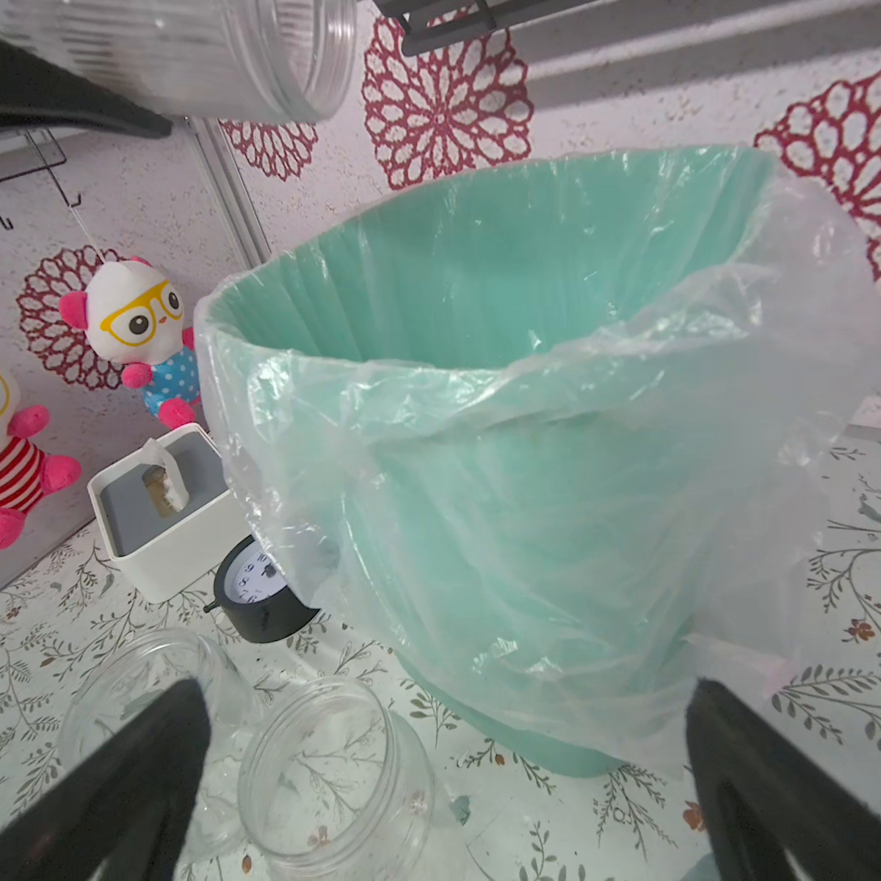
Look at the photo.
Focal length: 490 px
gripper line-up move for the jar located at [344, 802] (centimeters; use signs: + is left and down): [6.4, 23.1]
end effector to the jar located at [344, 802] axial (centimeters): 10.9
